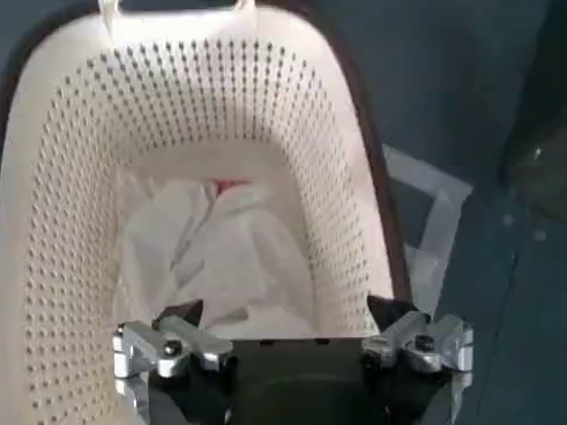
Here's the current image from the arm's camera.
distance the white basket at (52, 207) and the spot at (69, 127)
A rough figure will do. Tell me briefly.
0.09 metres

does the white basket at (52, 207) exceed 0.2 metres in distance from the camera
Yes or no?
yes

Depth of the spot at (330, 141) from the viewer? A rough figure will do. Tell me briefly.
0.40 metres.

Using depth, how far is the spot at (566, 387) from the spot at (420, 217)? A rough figure will do. Tell me briefly.
About 0.29 metres apart.

